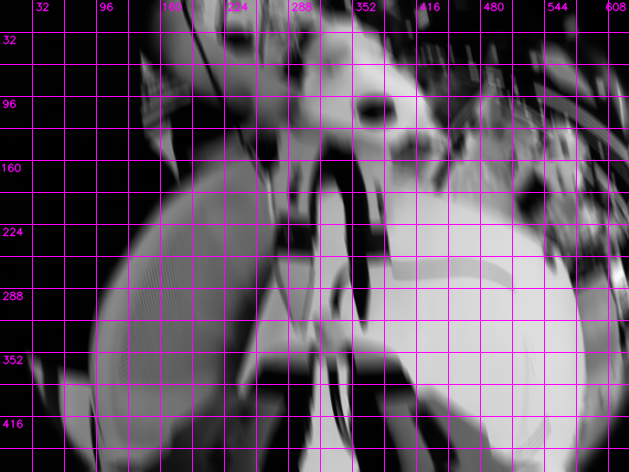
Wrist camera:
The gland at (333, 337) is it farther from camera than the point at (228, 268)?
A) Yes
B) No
B) No
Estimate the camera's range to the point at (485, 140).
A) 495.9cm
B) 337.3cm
B) 337.3cm
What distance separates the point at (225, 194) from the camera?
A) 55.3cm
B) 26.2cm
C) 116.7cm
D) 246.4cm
B) 26.2cm
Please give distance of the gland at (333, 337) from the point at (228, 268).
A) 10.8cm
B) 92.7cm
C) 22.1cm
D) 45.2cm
C) 22.1cm
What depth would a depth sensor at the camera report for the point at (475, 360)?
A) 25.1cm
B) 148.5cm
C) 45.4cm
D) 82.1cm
A) 25.1cm
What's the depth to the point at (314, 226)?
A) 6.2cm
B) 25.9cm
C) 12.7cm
C) 12.7cm
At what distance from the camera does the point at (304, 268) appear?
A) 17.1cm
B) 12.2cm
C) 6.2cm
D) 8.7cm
B) 12.2cm
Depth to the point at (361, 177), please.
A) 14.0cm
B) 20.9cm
A) 14.0cm
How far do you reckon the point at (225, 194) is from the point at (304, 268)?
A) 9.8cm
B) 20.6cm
B) 20.6cm
